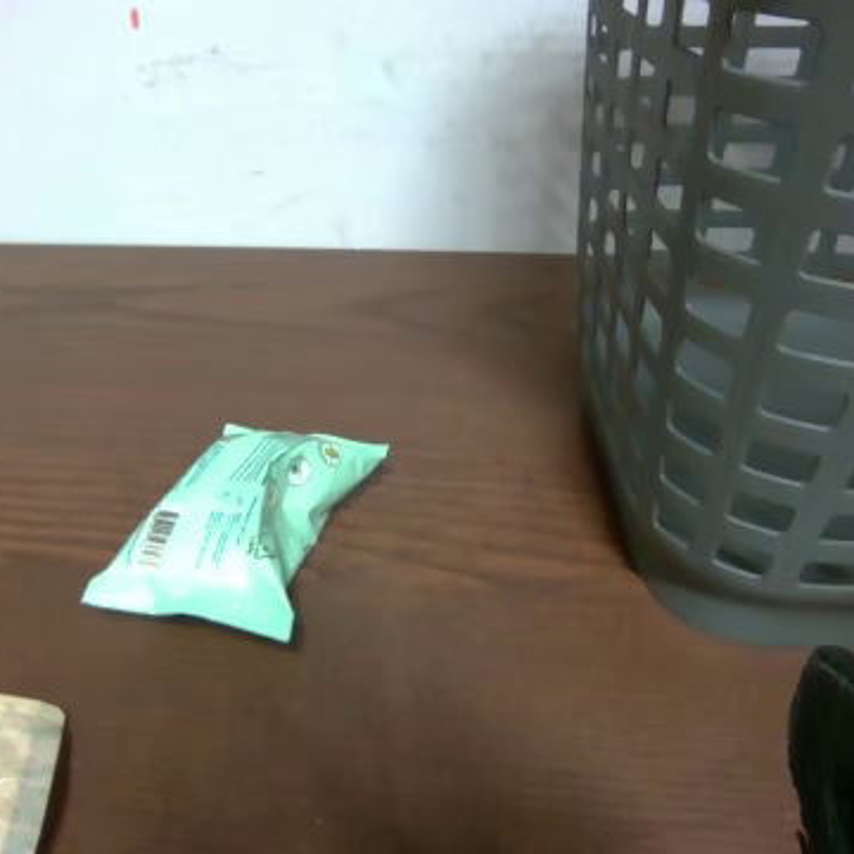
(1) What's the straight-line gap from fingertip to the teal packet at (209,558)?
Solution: 8.1in.
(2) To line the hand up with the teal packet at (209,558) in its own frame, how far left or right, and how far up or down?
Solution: 2.0in to the left / 4.0in down.
